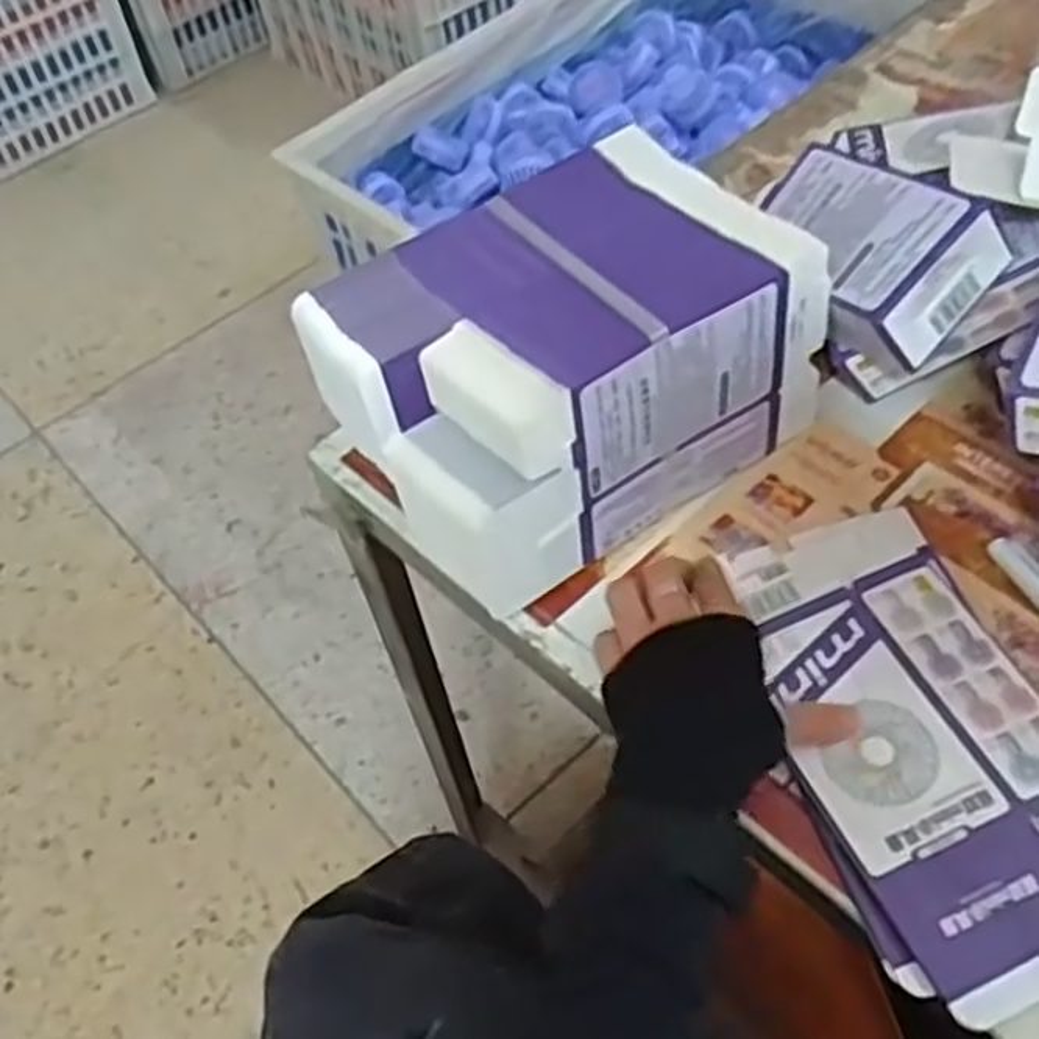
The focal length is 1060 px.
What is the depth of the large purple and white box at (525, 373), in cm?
56.6
